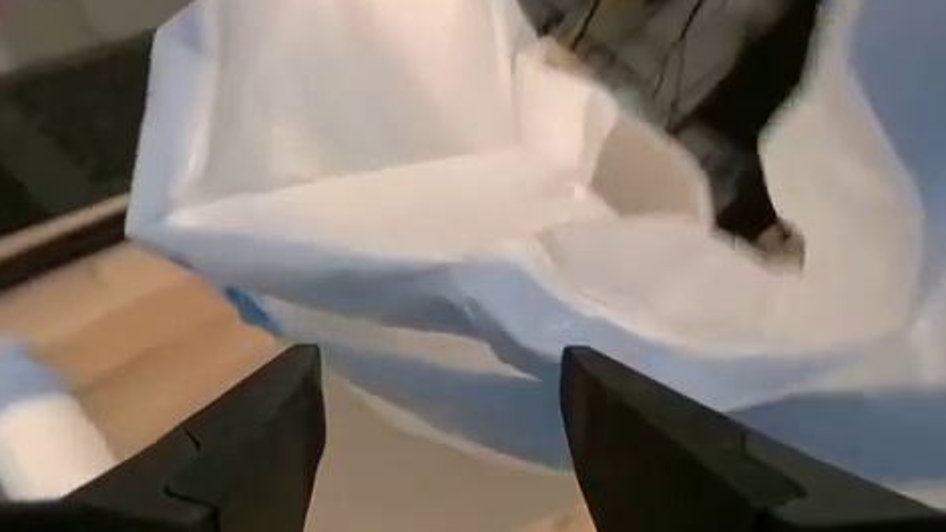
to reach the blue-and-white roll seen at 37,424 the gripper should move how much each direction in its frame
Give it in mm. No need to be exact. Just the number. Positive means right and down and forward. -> [-221, 167, 236]
